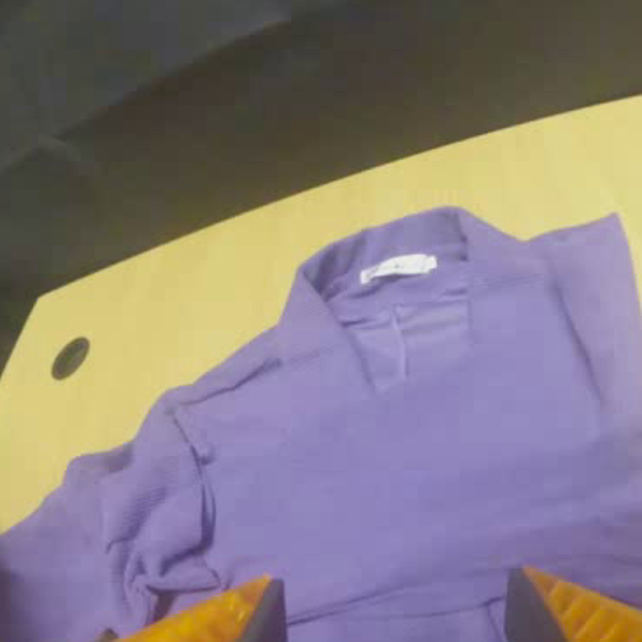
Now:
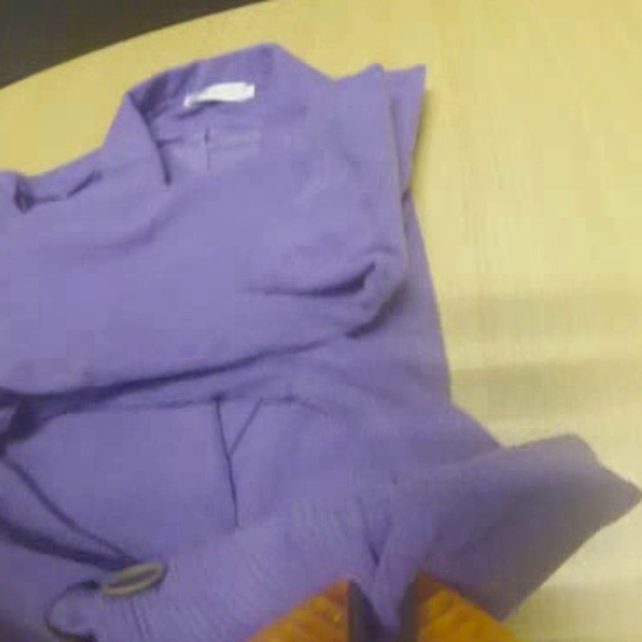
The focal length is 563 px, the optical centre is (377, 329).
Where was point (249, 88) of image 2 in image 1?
[432, 258]
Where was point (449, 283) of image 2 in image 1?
out of view
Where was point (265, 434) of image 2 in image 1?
hidden
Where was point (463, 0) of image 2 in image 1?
[612, 138]
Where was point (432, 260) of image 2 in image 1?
out of view
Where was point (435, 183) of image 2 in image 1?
out of view
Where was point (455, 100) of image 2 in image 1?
out of view
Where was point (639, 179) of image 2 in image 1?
out of view
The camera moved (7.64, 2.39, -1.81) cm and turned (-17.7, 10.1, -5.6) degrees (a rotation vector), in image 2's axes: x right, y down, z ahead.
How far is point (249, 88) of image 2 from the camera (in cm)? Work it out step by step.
In image 1: (432, 258)
Lens distortion: too large to triangulate
Estimated depth ≈ 37.1 cm
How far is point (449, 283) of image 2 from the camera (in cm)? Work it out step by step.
In image 1: out of view, so can't triangulate
Estimated depth ≈ 28.5 cm
